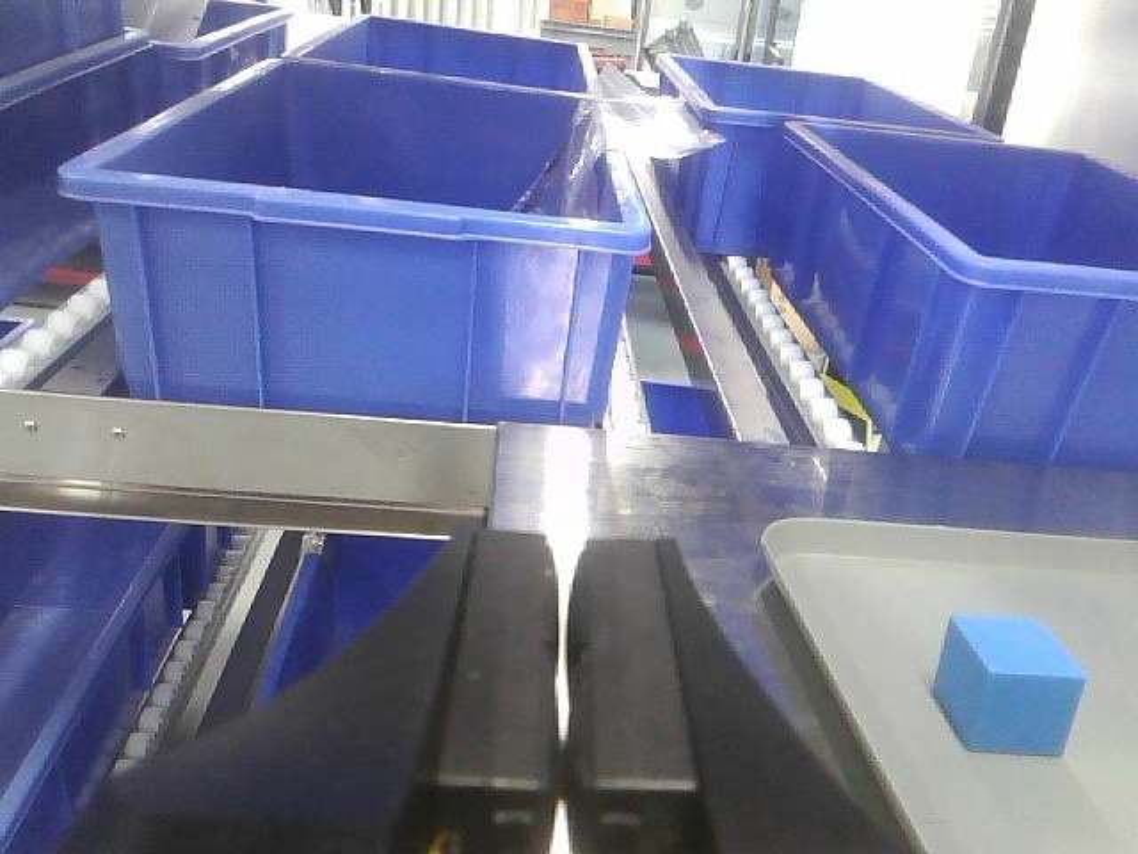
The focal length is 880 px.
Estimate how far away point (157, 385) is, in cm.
58.1
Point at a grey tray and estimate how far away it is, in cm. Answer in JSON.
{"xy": [872, 588], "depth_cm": 41.6}
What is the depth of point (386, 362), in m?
0.581
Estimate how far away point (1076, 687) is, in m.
0.306
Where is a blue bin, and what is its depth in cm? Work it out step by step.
Pixel: (317, 244)
Edge pixels: (100, 221), (634, 259)
Size in pixels = √((634 − 100)² + (259 − 221)²) = 535 px
Actual size ≈ 31.9 cm
Depth = focal length × actual size ÷ size in pixels = 880 × 31.9 ÷ 535 = 52.5 cm
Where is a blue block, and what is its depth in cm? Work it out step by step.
Pixel: (1009, 684)
Edge pixels: (1005, 751), (1013, 618)
Size in pixels = √((1013 − 1005)² + (751 − 618)²) = 133 px
Actual size ≈ 4.7 cm
Depth = focal length × actual size ÷ size in pixels = 880 × 4.7 ÷ 133 = 31.1 cm
